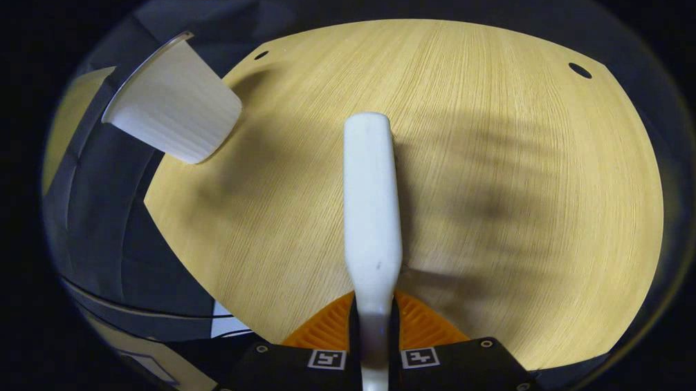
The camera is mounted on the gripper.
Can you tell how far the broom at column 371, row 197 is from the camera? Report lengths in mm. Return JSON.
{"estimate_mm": 114}

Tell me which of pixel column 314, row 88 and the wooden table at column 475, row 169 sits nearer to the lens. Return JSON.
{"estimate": "wooden table at column 475, row 169"}

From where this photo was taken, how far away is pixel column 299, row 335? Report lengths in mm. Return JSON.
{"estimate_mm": 85}

